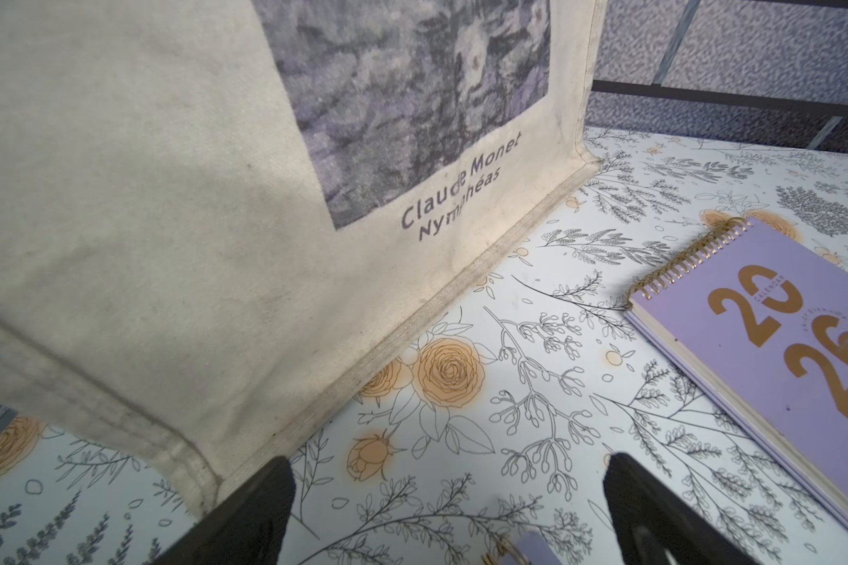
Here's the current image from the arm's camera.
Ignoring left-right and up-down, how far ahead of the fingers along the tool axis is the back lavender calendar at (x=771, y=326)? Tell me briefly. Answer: Around 4.0 inches forward.
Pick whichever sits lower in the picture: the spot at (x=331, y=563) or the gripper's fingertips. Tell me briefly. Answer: The spot at (x=331, y=563) is lower in the picture.
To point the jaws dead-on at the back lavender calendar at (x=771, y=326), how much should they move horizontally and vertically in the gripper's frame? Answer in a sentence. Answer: Go 7.8 inches to the right and 0.8 inches down.
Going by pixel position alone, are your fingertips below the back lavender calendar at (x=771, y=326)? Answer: Yes.
